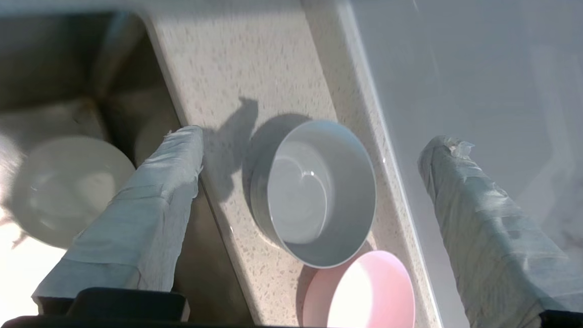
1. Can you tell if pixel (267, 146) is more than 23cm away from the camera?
yes
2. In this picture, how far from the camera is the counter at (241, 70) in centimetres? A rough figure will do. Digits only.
31
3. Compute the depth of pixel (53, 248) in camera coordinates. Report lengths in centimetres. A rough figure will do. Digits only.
38
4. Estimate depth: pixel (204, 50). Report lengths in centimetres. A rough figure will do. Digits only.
29
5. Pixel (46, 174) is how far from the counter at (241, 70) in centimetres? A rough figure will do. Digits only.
28
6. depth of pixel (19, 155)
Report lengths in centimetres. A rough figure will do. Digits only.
37
